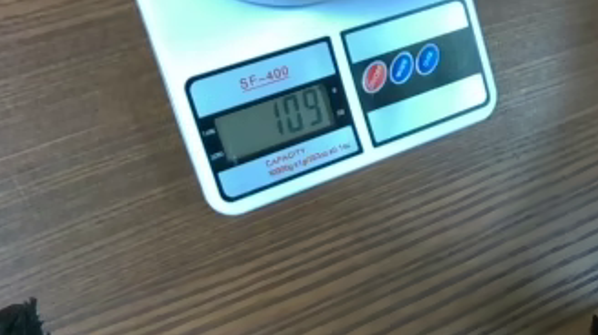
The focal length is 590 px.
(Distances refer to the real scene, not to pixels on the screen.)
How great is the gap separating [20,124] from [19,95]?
1.2cm

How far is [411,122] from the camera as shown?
27.7 centimetres

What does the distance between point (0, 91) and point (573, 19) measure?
289 millimetres

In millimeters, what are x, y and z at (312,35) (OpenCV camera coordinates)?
(6, -59, 259)

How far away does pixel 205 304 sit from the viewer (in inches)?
10.49

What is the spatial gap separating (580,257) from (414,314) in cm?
10.1

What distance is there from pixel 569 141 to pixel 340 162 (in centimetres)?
13.8

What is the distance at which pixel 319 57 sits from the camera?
0.261 m

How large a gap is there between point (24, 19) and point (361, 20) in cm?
14.4

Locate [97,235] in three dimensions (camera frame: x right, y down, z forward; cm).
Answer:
(-8.4, 2.8, 25.6)

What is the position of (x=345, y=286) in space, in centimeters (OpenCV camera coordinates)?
(2.2, 5.6, 28.2)

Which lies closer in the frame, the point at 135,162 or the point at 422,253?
the point at 135,162

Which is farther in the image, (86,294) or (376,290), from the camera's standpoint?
(376,290)

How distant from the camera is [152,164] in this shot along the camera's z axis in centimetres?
26.2

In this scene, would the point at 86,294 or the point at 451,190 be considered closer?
the point at 86,294

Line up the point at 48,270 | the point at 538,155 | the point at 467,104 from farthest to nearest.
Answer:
the point at 538,155 > the point at 467,104 > the point at 48,270

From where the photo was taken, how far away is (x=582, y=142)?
12.48 inches

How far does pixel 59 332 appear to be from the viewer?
0.827ft

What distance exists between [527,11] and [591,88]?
5.7 centimetres

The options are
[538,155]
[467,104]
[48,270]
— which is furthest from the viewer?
[538,155]

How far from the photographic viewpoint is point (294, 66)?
0.258 m

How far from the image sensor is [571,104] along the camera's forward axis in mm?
316

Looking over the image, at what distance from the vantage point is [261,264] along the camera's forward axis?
10.74 inches
